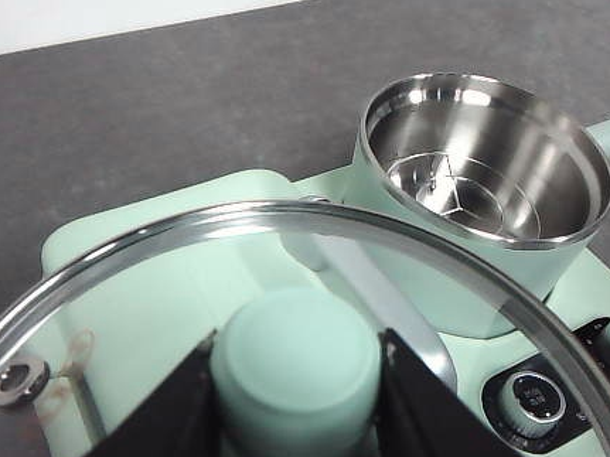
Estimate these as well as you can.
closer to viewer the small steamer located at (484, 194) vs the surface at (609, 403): the surface at (609, 403)
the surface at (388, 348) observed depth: 111 mm
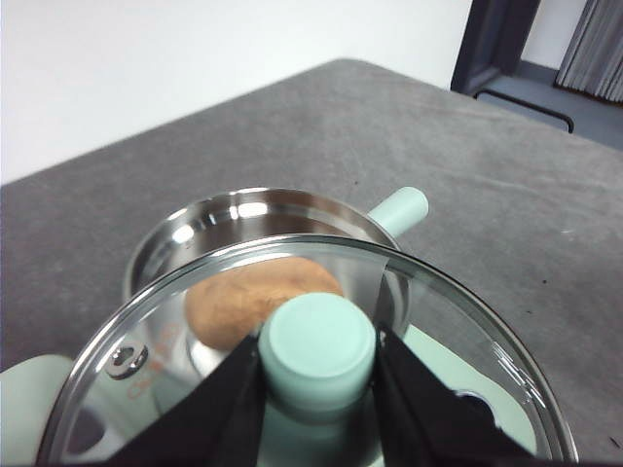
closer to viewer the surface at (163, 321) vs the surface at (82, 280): the surface at (163, 321)
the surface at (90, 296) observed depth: 398 mm
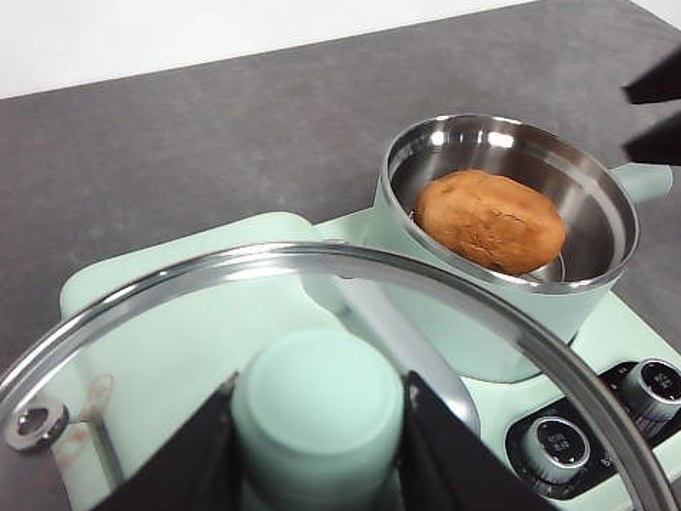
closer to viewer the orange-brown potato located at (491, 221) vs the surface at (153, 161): the orange-brown potato located at (491, 221)
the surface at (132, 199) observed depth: 546 mm
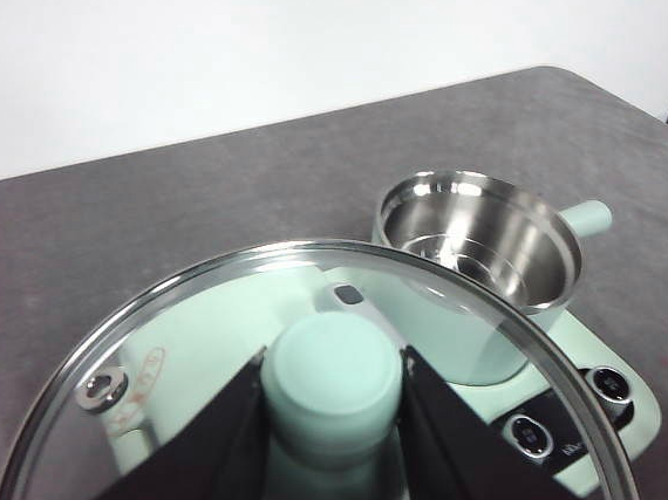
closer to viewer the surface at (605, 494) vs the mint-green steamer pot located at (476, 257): the surface at (605, 494)
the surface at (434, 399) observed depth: 95 mm
